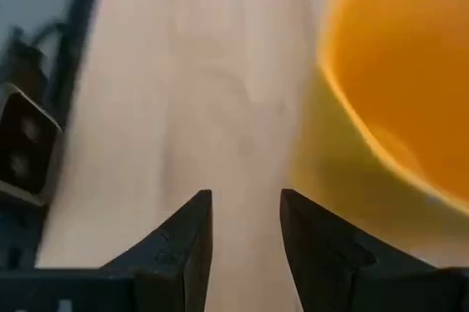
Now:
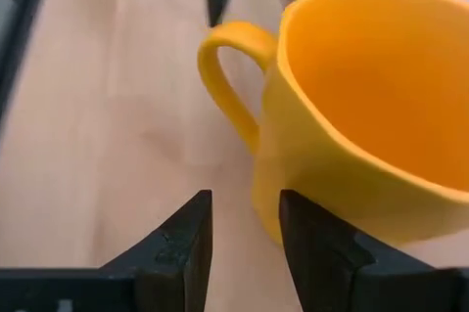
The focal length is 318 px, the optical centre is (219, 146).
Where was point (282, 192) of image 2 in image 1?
on the gripper
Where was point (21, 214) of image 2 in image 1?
[104, 131]
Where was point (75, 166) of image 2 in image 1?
[148, 93]
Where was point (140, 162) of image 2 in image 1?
[206, 93]
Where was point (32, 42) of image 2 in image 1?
out of view
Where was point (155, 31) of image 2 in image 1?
out of view
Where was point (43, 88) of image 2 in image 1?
[117, 20]
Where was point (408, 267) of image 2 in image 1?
on the gripper
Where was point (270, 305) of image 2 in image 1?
hidden
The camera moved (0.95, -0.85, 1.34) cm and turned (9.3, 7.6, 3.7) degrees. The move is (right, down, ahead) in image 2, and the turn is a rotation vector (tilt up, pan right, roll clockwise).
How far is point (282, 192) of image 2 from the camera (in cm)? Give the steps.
Same point in image 1: it moves with the camera, so can't triangulate
Depth ≈ 10.4 cm
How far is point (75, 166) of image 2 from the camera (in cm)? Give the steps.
Same point in image 1: (148, 93)
Lens distortion: small
Without the rotation = (148, 93) rotated by (-9.3, -7.6, -3.7) degrees = (102, 150)
Shift in x = 102 − 75 = 27 px
Pixels from centre = 102 − 219 = -117 px
Depth = (focal length × move right − pixels from centre × move ahead) ÷ shift = (318 × 0.95 − (-117) × 1.34) ÷ 27 = (302.1 − (-156.78)) ÷ 27 = 458.88 ÷ 27 = 17.0 cm
